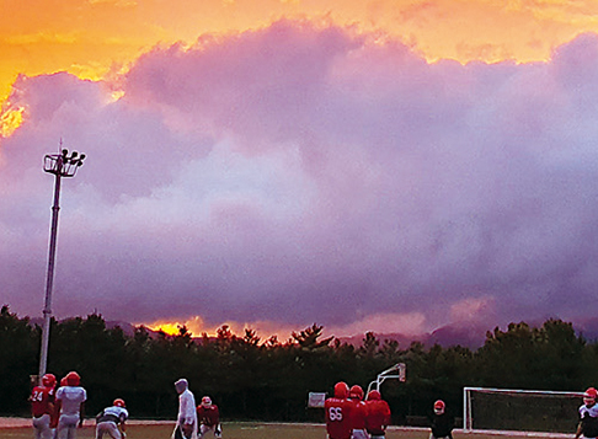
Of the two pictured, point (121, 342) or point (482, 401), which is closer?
point (482, 401)

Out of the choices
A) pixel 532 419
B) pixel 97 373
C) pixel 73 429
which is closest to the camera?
pixel 73 429

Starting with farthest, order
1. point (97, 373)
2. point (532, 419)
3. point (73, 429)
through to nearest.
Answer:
point (97, 373), point (532, 419), point (73, 429)

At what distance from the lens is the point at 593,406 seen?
20.1m

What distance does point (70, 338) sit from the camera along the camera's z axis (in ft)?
246

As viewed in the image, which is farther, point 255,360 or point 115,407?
point 255,360

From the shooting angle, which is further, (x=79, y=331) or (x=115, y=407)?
(x=79, y=331)

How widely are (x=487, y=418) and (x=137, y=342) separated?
96.6 ft

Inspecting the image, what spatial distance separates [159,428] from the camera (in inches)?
2022

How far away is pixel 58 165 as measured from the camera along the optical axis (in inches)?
1900

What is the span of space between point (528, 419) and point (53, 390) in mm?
44717

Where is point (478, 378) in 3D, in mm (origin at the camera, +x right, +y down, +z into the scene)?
(13870, 12304, 78187)

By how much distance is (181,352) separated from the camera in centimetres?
7977

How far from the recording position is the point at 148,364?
250ft

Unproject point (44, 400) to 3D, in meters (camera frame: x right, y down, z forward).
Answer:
(-5.72, 4.07, 23.03)

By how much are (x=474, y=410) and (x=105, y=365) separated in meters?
27.3

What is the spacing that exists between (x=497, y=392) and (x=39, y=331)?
1302 inches

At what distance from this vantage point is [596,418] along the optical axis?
65.4 ft

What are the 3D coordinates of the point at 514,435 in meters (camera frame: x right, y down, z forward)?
(11.33, 11.37, 52.86)

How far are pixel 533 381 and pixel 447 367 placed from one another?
22.0 ft

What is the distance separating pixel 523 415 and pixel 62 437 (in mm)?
45220

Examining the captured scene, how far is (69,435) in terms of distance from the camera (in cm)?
2260

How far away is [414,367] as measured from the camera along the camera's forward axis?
7941 centimetres
